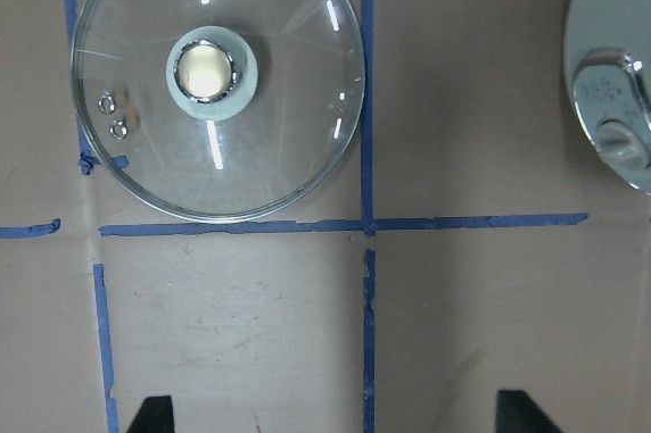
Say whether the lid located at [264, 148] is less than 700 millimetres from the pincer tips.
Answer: Yes.
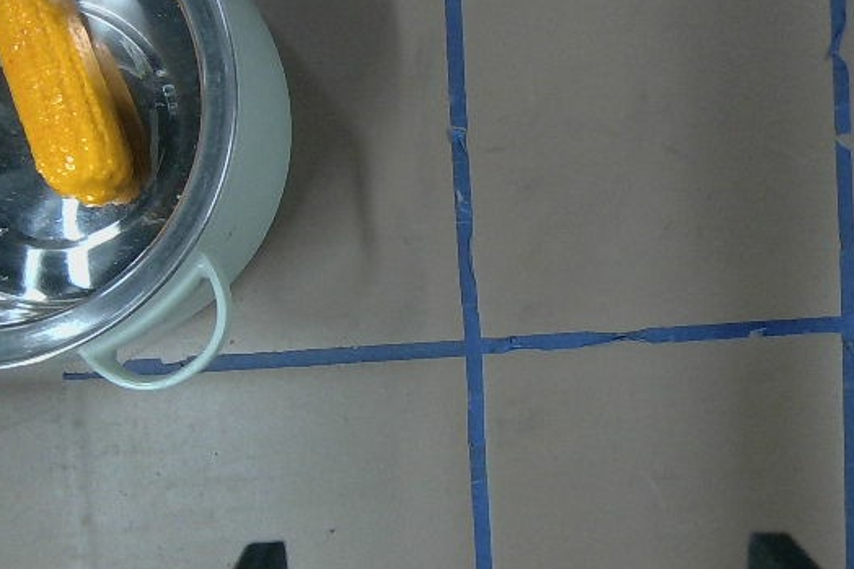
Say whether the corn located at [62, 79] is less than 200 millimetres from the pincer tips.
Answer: No.
